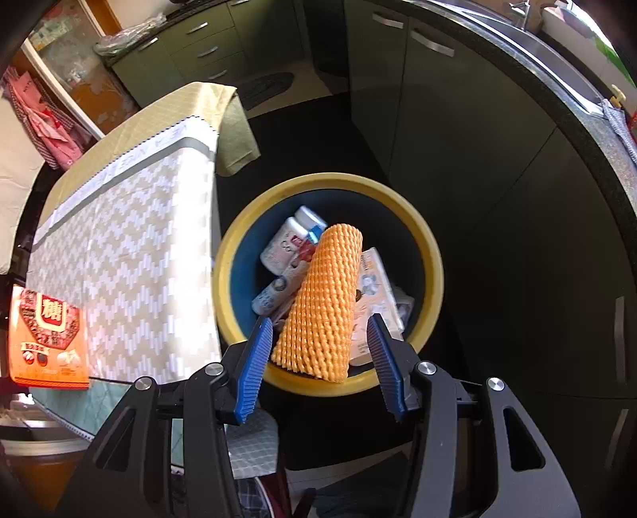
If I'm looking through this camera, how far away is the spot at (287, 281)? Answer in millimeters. Roughly 273 millimeters from the viewpoint.
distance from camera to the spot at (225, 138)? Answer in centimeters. 47.0 centimeters, roughly.
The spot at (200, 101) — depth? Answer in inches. I'd estimate 11.7 inches.
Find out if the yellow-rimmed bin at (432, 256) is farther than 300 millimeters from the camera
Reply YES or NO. NO
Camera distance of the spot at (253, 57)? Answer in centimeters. Looks like 123.1 centimeters.
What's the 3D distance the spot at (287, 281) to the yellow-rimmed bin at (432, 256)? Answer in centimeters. They're about 15.8 centimeters apart.
